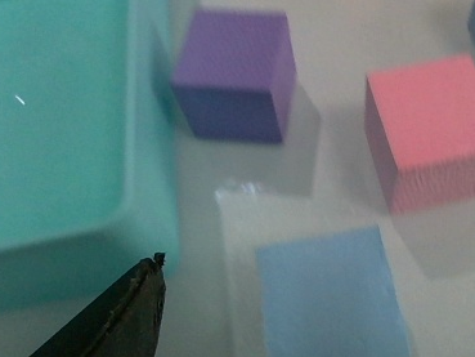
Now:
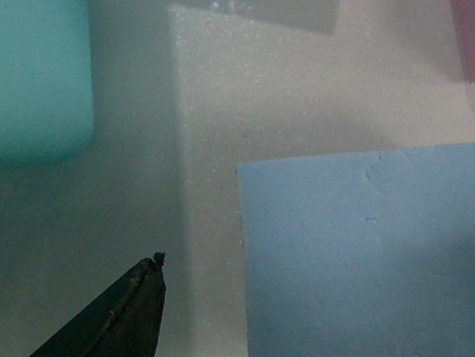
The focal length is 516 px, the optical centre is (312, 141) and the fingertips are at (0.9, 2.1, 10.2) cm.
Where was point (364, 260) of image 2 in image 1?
[316, 285]
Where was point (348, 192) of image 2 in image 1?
[306, 256]
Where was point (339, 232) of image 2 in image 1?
[303, 274]
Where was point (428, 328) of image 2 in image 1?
[347, 314]
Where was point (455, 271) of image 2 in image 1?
[359, 287]
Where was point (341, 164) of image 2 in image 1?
[303, 244]
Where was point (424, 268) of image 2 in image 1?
[344, 287]
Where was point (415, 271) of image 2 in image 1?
[340, 288]
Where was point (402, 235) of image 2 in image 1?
[333, 272]
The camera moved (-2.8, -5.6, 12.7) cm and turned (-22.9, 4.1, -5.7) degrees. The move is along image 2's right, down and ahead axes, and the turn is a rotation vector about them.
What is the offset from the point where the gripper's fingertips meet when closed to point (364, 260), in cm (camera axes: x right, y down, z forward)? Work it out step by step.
Match in image 1: (316, 285)
Lens distortion: small
Without the rotation = (316, 285) rotated by (22.9, -4.1, 5.7) degrees = (275, 73)
Shift in y = 73 − 260 = -187 px
Pixels from centre = 73 − 141 = -68 px
Depth = (focal length × move down − pixels from centre × move ahead) / shift = (516 × (-5.6) − (-68) × 12.7) / (-187) = (-2889.6 − (-863.6)) / (-187) = -2026 / (-187) = 10.8 cm
Right of the camera = (x − centre x) × depth / focal length = (364 − 312) × 10.8 / 516 = 1.1 cm
Down from the camera = (y − centre y) × depth / focal length = (260 − 141) × 10.8 / 516 = 2.5 cm
Offset = (right, down, depth) − fingertips = (1.1, 2.5, 10.8) − (0.9, 2.1, 10.2) = (0.2, 0.4, 0.6) cm
Between the fingers? yes
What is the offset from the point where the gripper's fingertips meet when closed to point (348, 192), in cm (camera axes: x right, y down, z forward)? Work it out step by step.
Match in image 1: (306, 256)
Lens distortion: small
Without the rotation = (306, 256) rotated by (22.9, -4.1, 5.7) degrees = (268, 44)
Shift in y = 44 − 192 = -148 px
Pixels from centre = 44 − 141 = -97 px
Depth = (focal length × move down − pixels from centre × move ahead) / shift = (516 × (-5.6) − (-97) × 12.7) / (-148) = (-2889.6 − (-1231.9)) / (-148) = -1657.7 / (-148) = 11.2 cm
Right of the camera = (x − centre x) × depth / focal length = (348 − 312) × 11.2 / 516 = 0.8 cm
Down from the camera = (y − centre y) × depth / focal length = (192 − 141) × 11.2 / 516 = 1.1 cm
Offset = (right, down, depth) − fingertips = (0.8, 1.1, 11.2) − (0.9, 2.1, 10.2) = (-0.1, -1.0, 1.0) cm
Between the fingers? maybe
